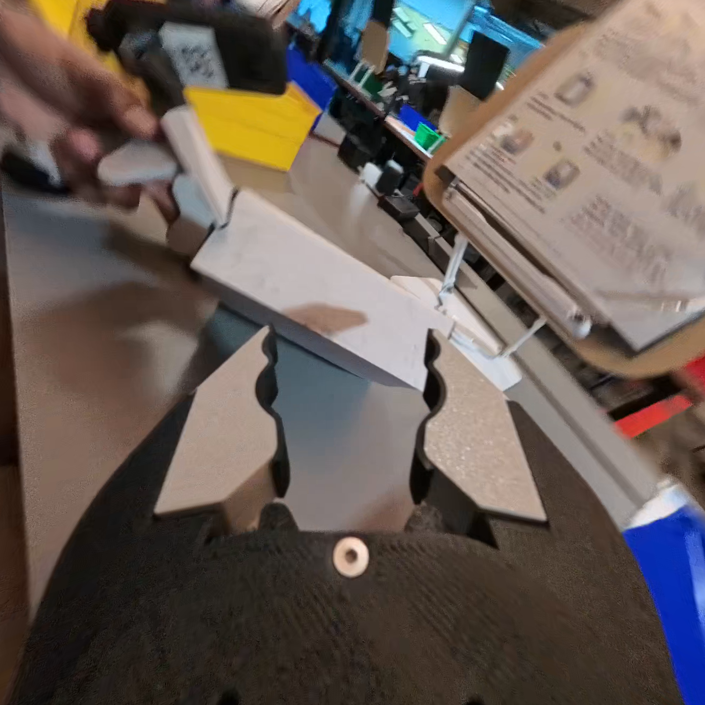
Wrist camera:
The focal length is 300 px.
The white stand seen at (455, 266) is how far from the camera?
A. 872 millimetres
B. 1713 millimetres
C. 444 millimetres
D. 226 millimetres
C.
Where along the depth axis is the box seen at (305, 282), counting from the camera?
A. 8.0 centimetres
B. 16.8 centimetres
B.
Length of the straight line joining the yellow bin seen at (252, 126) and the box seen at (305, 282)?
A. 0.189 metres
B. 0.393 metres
B.
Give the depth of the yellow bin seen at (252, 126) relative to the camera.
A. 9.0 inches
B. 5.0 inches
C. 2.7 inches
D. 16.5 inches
D.
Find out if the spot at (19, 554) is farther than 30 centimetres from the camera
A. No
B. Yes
A.
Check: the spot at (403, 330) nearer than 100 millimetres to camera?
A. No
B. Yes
A.
